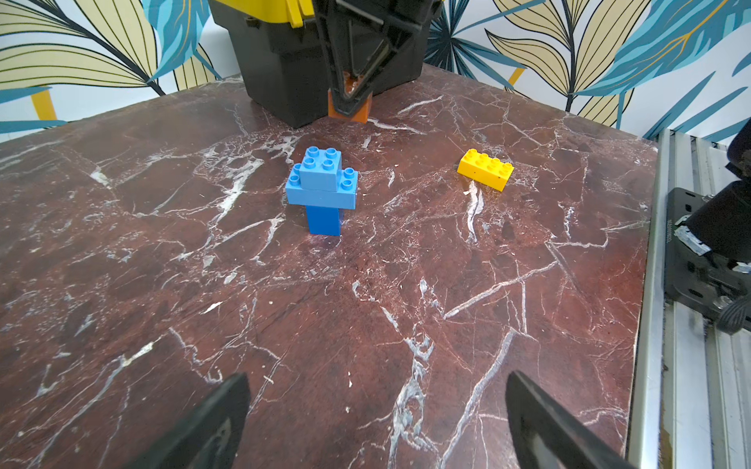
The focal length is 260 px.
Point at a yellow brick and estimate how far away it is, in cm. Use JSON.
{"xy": [485, 169], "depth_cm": 34.3}
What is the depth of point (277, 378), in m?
0.193
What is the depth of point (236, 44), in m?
0.385
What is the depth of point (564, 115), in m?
0.506
